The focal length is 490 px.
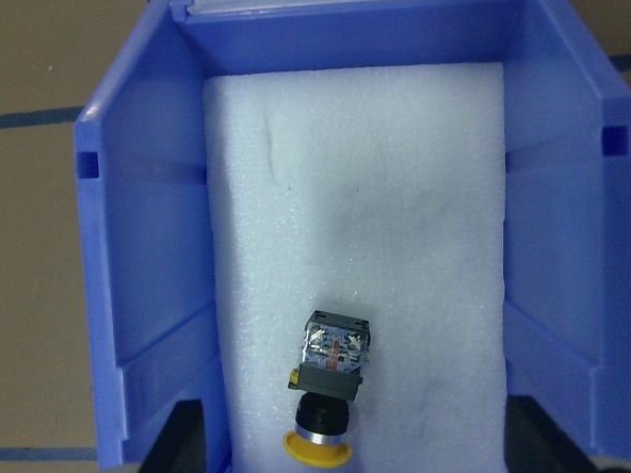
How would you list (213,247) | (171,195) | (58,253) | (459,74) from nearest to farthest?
(171,195)
(459,74)
(213,247)
(58,253)

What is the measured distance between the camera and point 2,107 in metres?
0.337

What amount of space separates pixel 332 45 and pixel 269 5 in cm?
4.0

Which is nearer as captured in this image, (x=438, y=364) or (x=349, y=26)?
(x=349, y=26)

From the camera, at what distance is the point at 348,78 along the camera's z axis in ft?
0.930

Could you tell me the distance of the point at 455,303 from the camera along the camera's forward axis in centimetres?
28.4

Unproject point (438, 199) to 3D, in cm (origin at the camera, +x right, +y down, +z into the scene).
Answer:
(7.0, -2.1, 28.1)

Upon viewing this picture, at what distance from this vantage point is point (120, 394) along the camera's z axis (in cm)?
19.7

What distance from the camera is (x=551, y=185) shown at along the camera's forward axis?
21.3 centimetres

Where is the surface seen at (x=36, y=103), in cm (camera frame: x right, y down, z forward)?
(-19.0, -9.0, 33.4)

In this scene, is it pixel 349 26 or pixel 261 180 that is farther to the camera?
pixel 261 180

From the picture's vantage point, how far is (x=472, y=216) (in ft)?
0.918

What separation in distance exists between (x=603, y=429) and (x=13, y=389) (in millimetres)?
367

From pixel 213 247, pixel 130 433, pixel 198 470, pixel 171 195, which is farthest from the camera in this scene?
pixel 213 247

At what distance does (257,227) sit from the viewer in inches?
11.55

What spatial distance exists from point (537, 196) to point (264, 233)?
14.8cm

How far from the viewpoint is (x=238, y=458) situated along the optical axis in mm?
306

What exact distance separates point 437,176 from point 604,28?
0.138 m

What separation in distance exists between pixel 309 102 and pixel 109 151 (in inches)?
5.05

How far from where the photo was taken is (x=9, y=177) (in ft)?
1.116

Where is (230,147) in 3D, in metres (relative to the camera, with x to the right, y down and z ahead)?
(-0.050, -0.053, 0.292)

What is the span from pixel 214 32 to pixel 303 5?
49mm

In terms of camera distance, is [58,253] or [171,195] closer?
[171,195]
